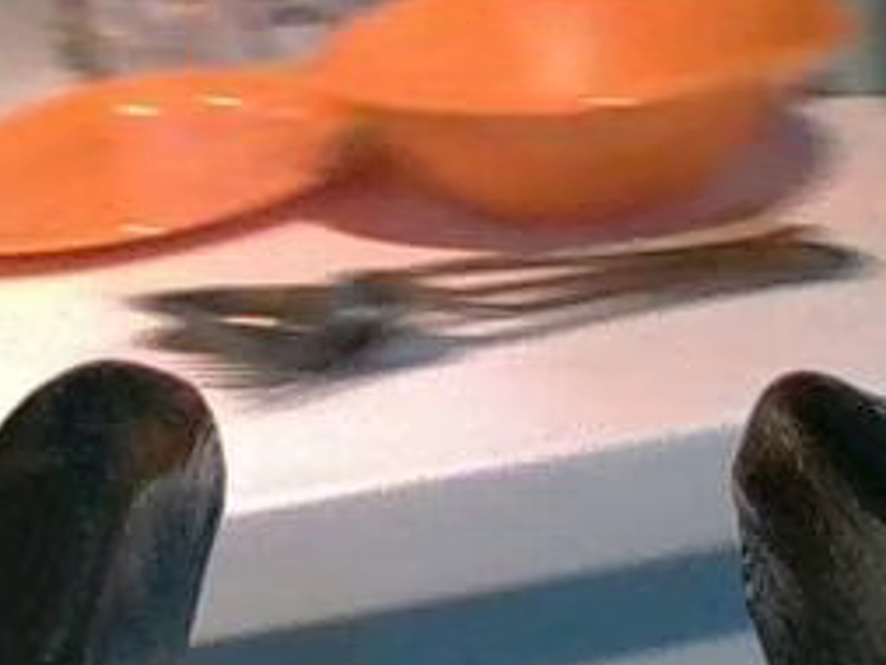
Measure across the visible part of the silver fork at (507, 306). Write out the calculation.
Physical size ≈ 20.2 cm
Opposite edges: (168, 346), (856, 266)
Apparent size = √((856 - 168)² + (346 - 266)²) = 693 px
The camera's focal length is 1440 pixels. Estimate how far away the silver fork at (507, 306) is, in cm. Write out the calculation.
Depth = focal length · physical size / apparent size = 1440 · 20.2 / 693 = 42.0 cm
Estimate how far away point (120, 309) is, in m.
0.455
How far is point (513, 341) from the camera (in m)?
0.395
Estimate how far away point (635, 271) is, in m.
0.423
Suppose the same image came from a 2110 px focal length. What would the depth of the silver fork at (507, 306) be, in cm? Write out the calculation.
Depth = focal length · physical size / apparent size = 2110 · 20.2 / 693 = 61.5 cm
